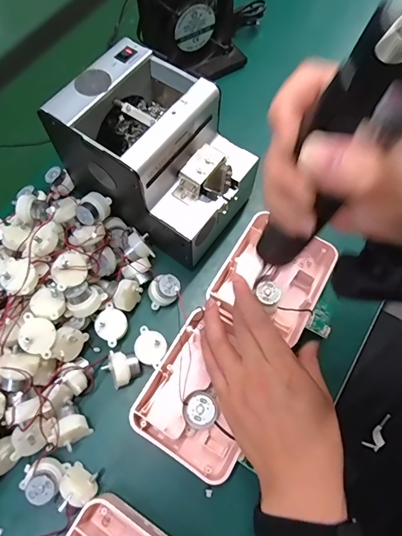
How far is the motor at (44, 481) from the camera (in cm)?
34.0
